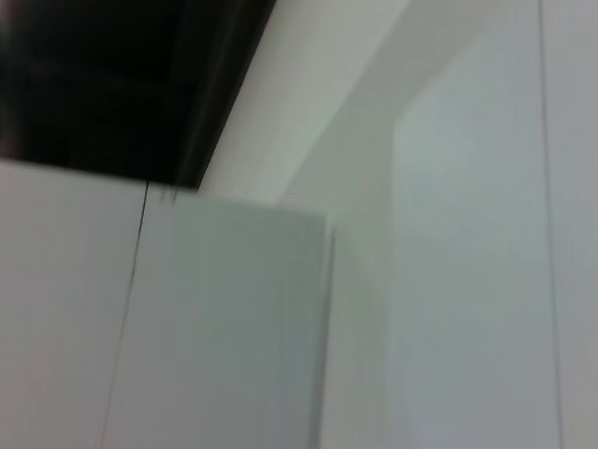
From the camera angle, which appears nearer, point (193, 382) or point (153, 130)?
point (193, 382)

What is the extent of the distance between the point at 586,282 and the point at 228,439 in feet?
2.613

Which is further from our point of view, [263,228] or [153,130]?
[153,130]

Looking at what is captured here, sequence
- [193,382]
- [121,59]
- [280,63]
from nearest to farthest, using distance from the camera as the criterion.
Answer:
1. [193,382]
2. [280,63]
3. [121,59]

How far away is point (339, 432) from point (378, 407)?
0.161 meters

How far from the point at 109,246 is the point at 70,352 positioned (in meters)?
0.189

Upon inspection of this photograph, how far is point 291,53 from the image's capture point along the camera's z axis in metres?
2.060

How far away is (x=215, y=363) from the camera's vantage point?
51.71 inches

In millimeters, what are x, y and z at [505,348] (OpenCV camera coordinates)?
(191, 115, 720)

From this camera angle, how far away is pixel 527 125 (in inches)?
29.80

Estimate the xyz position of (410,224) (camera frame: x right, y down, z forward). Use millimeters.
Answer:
(142, 0, 1003)

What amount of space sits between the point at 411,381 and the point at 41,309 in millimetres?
658

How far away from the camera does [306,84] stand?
5.977 ft

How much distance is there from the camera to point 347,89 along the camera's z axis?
1.498 m

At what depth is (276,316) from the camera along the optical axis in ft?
4.474

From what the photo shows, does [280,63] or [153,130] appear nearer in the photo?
[280,63]

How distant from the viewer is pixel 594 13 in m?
0.687

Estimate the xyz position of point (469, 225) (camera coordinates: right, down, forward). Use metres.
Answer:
(0.182, 0.001, 0.838)

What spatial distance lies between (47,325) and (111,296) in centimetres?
10.7

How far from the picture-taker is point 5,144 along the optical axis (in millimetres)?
4911

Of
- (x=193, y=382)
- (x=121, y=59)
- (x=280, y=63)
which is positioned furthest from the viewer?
(x=121, y=59)

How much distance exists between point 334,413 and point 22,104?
3933 mm

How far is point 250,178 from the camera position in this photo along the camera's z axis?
228.5 cm
